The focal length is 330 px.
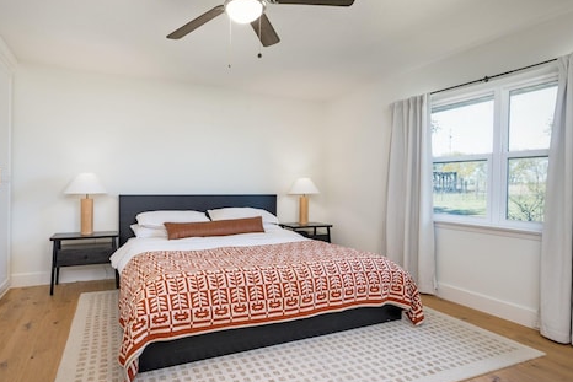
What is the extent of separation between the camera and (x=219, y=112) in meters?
4.32

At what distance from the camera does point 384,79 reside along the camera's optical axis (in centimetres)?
416

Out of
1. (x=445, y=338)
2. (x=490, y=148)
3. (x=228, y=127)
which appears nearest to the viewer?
(x=445, y=338)

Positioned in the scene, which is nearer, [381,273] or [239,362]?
[239,362]

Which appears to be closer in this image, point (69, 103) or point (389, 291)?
point (389, 291)

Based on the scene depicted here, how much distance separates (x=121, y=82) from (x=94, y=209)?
1551 millimetres

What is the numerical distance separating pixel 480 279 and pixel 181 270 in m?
2.74

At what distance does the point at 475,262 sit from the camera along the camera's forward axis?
333cm

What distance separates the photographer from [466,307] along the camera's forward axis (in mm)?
3334

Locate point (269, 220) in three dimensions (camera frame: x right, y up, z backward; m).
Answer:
(-0.24, -0.37, -4.09)

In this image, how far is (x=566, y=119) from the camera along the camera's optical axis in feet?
8.87

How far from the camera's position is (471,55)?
11.0 feet

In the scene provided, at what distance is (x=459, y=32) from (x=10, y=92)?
434 centimetres

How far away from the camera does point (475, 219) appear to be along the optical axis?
135 inches

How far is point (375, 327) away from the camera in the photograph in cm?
272

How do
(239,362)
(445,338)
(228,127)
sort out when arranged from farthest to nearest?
(228,127) > (445,338) > (239,362)

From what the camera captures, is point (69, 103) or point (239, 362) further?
point (69, 103)

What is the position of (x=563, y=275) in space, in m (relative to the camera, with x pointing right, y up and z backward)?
(1.97, -0.61, -2.67)

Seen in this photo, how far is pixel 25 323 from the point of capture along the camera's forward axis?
2.38 m

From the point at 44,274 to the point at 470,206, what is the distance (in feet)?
14.9

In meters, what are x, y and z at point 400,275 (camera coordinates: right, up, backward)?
(0.87, -0.67, -2.74)

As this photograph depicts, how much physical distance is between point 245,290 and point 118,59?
273cm

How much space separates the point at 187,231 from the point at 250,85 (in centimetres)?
211
